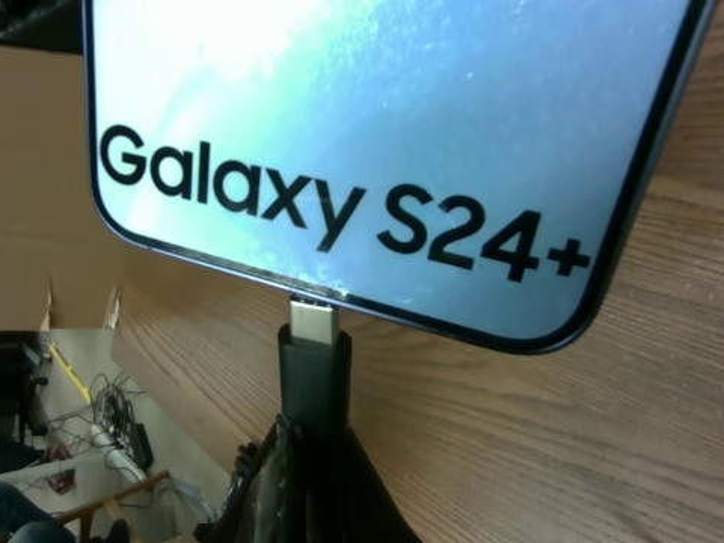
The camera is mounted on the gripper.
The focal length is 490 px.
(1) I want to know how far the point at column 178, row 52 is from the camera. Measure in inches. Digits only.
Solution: 2.5
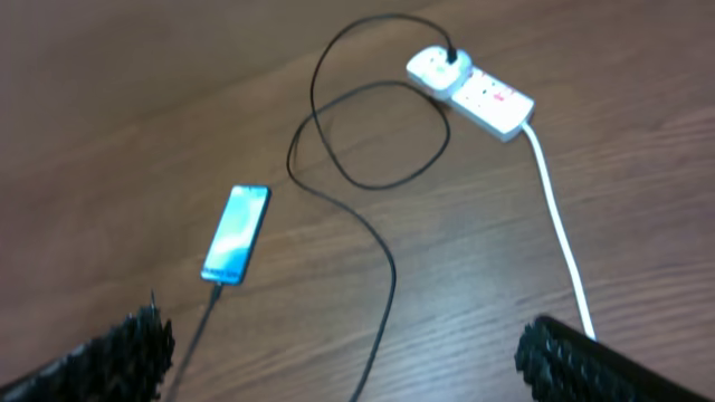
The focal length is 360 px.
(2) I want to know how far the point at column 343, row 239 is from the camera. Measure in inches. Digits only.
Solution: 19.9
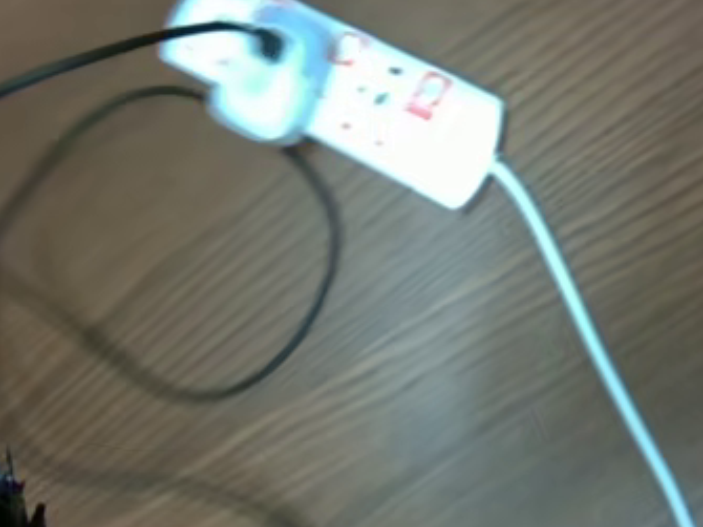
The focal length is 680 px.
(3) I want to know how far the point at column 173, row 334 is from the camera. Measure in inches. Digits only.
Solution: 17.4
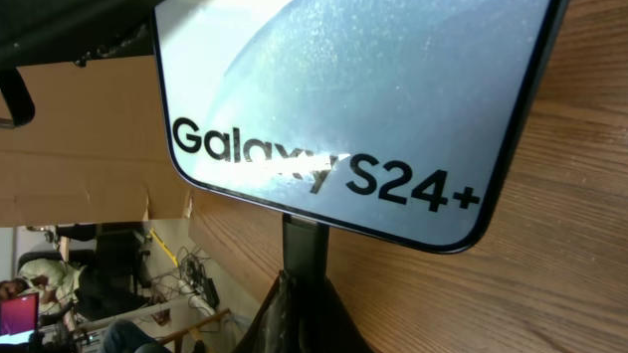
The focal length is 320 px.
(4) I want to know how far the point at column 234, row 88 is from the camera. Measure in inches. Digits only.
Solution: 2.9
